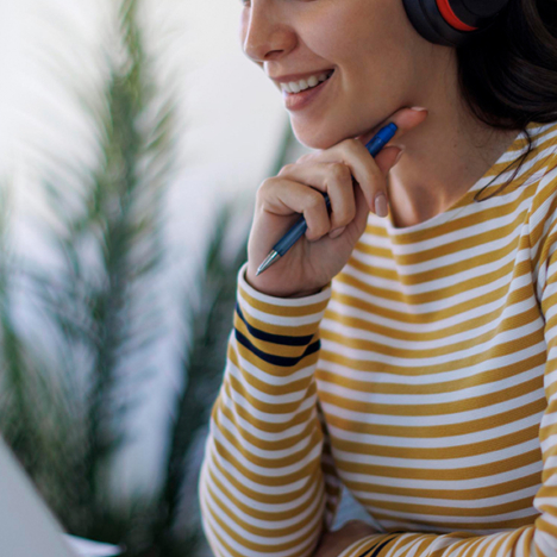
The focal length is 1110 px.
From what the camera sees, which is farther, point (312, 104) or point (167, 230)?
point (167, 230)

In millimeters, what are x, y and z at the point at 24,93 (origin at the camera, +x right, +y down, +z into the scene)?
(-621, -452, 2671)

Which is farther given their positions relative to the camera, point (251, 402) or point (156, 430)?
point (156, 430)

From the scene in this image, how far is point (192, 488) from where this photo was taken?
85.7 inches

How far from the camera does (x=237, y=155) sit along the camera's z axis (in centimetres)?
223

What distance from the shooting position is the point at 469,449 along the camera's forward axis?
3.15 ft

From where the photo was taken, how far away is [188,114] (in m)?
2.30

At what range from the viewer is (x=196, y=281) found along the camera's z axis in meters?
2.09

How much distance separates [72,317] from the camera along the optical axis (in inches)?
85.1

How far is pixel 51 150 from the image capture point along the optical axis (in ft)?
8.39

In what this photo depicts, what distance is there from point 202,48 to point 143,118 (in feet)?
0.78

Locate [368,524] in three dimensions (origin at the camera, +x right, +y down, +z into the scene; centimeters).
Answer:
(8, 22, 102)

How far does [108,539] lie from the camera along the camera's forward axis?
2090mm

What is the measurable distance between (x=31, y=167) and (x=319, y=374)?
5.17 feet

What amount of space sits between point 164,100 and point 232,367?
128 cm

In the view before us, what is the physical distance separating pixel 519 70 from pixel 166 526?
4.36ft

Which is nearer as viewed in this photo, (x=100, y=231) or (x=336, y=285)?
(x=336, y=285)

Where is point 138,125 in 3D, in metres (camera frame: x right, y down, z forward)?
(-0.27, -0.30, 2.13)

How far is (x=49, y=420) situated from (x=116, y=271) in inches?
12.7

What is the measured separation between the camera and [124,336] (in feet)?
7.09

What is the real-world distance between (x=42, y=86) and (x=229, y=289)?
2.91 feet
